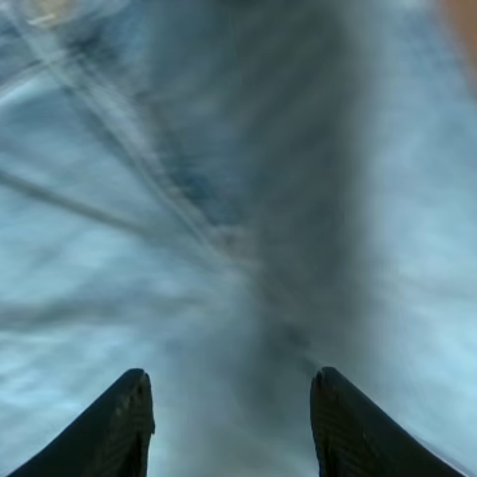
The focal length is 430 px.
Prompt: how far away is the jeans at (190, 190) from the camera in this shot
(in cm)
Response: 27.4cm

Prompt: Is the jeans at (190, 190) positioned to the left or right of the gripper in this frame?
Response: left

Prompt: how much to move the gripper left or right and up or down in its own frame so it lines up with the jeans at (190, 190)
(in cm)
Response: left 2.6cm; down 2.1cm

